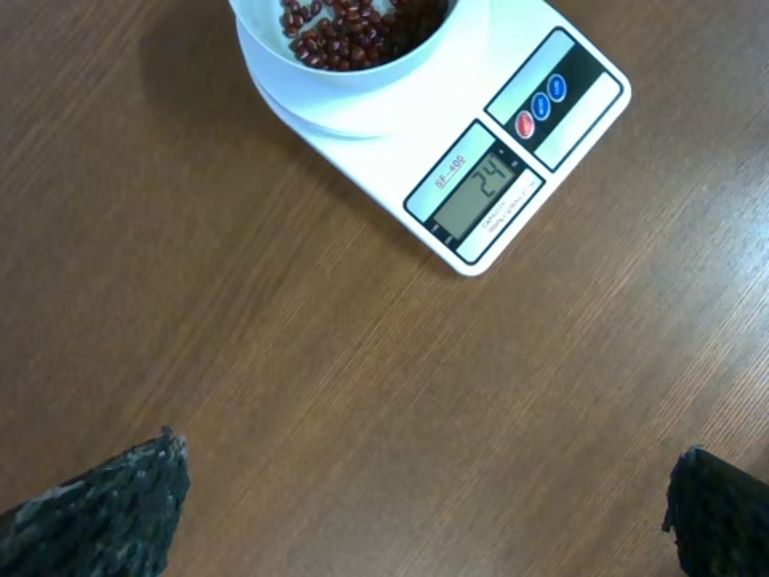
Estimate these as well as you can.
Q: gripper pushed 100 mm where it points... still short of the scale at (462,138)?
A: Yes
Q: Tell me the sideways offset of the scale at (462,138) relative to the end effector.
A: 0.6 in right
